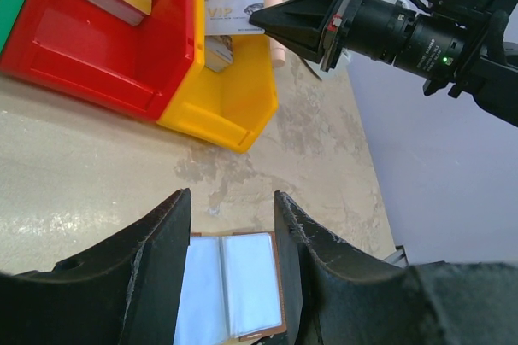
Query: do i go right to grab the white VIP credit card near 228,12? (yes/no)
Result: No.
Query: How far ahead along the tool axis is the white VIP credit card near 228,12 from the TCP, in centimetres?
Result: 26.3 centimetres.
